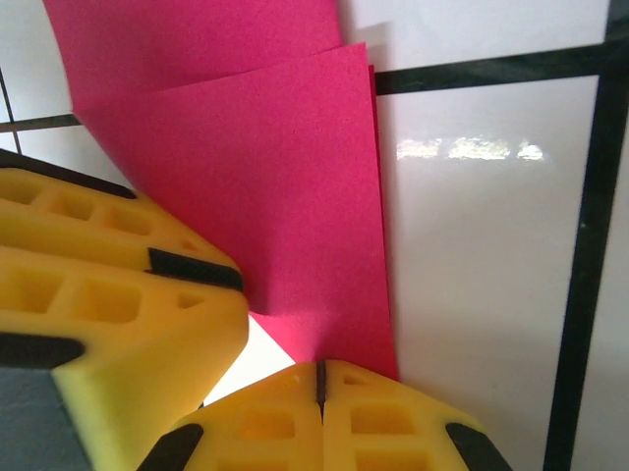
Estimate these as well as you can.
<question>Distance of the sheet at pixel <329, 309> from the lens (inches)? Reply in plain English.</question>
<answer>The z-distance from the camera to the sheet at pixel <329, 309> is 3.4 in.</answer>
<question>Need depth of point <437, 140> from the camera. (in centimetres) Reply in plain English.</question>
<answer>Looking through the camera, point <437, 140> is about 6.6 cm away.</answer>
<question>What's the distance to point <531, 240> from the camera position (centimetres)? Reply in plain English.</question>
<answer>From where the picture was taken, point <531, 240> is about 6.2 cm away.</answer>
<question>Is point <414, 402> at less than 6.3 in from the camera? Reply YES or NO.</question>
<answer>YES</answer>
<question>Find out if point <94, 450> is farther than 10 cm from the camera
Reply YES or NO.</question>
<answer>NO</answer>
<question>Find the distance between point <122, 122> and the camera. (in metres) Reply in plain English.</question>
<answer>The camera sees point <122, 122> at a depth of 0.106 m.</answer>
